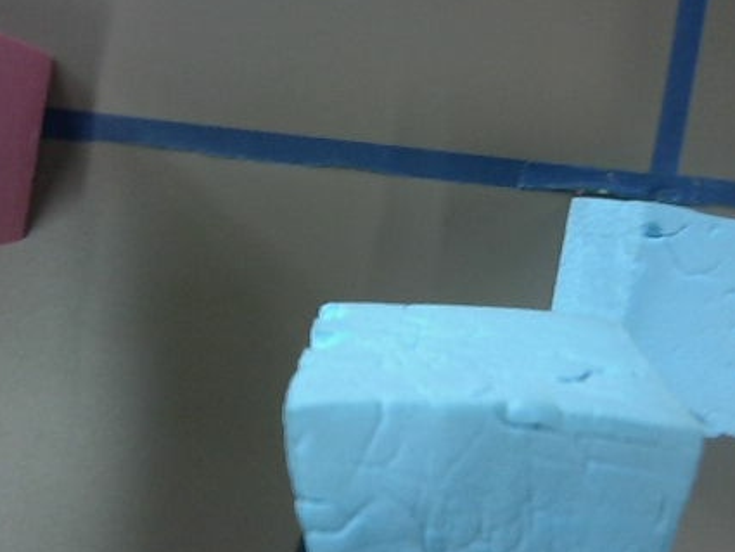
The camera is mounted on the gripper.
The point at (545,487) or the point at (142,262), farther from camera? Tell me briefly.

I think the point at (142,262).

Tell me the distance between the camera and the point at (462,18). Measure in mm. Tell me briefly.

It's 271 mm away.

Range to the point at (481,94) (mm)? Tell me briefly.

That's 274 mm.

What's the z-distance of the point at (76,495) from the camera (mm)? Tell me briefly.

Its depth is about 283 mm.

